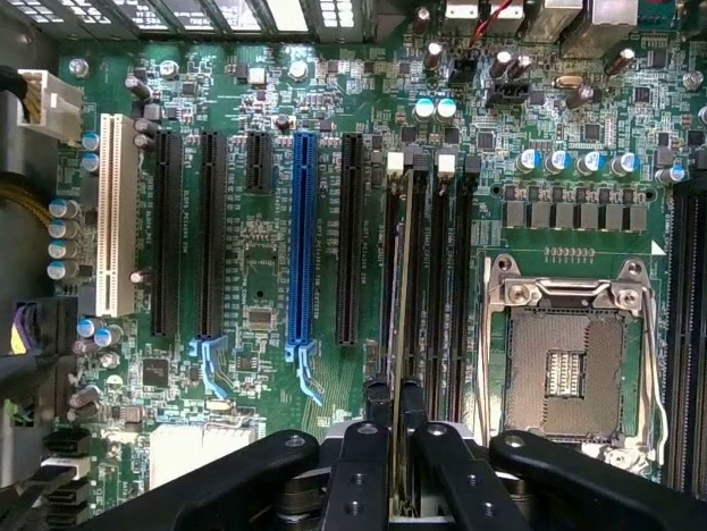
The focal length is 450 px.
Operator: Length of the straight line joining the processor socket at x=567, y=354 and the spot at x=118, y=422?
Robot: roughly 20 cm
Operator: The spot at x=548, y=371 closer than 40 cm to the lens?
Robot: yes
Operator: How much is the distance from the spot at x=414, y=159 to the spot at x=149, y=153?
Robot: roughly 12 cm
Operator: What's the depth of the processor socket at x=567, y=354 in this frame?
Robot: roughly 19 cm
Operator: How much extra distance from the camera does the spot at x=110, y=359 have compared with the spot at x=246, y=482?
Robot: roughly 11 cm
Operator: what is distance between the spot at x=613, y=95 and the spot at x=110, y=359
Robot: roughly 25 cm
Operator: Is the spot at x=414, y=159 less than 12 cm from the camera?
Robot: no
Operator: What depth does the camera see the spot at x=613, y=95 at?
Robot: roughly 19 cm
